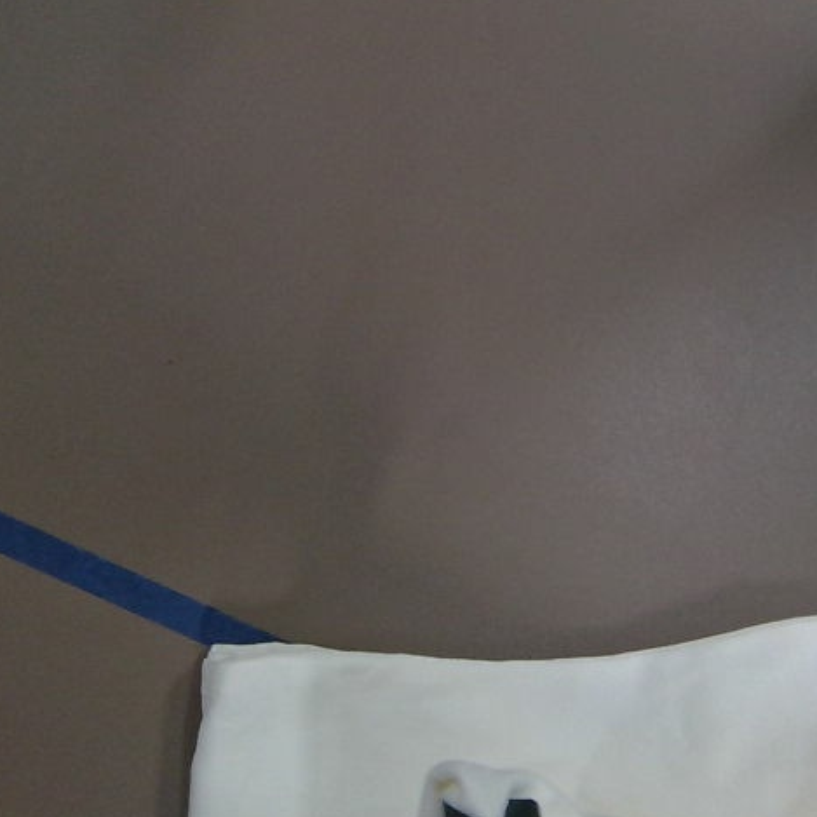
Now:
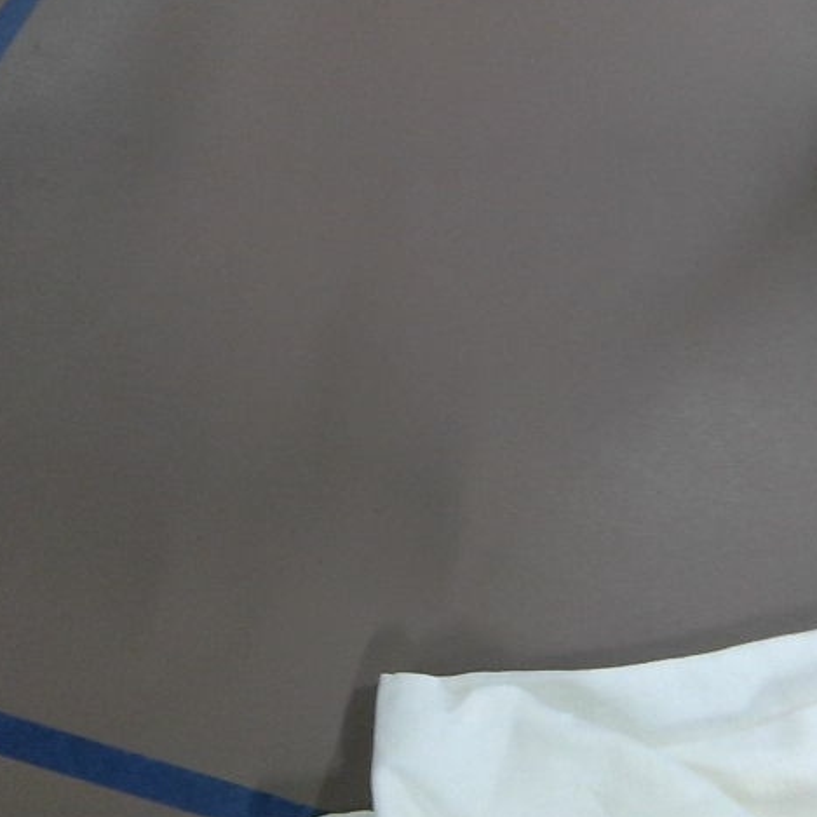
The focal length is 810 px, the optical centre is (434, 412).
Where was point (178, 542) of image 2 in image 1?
[149, 357]
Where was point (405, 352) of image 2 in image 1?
[389, 213]
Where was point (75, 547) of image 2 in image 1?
[49, 348]
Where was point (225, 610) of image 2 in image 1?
[188, 426]
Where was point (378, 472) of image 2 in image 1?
[350, 321]
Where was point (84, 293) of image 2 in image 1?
[82, 112]
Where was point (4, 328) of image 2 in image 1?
[0, 133]
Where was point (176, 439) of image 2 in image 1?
[158, 262]
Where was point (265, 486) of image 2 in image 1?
[239, 318]
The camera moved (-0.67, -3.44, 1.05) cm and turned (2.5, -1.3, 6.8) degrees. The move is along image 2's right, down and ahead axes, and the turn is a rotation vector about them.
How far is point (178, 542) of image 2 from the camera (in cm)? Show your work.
Same point in image 1: (149, 357)
Lens distortion: small
With the camera's turn undone = (149, 357) rotated by (-2.5, 1.3, -6.8) degrees = (167, 425)
Parallax in y = 425 − 542 = -117 px
Pixels from centre = 425 − 412 = 13 px
Depth = (focal length × move down − pixels from centre × move ahead) / parallax = (810 × (-3.44) − 13 × 1.05) / (-117) = (-2786.4 − 13.65) / (-117) = -2800.05 / (-117) = 23.9 cm
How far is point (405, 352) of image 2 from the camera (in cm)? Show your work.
Same point in image 1: (389, 213)
Lens distortion: small
With the camera's turn undone = (389, 213) rotated by (-2.5, 1.3, -6.8) degrees = (387, 256)
Parallax in y = 256 − 352 = -96 px
Pixels from centre = 256 − 412 = -156 px
Depth = (focal length × move down − pixels from centre × move ahead) / parallax = (810 × (-3.44) − (-156) × 1.05) / (-96) = (-2786.4 − (-163.8)) / (-96) = -2622.6 / (-96) = 27.3 cm
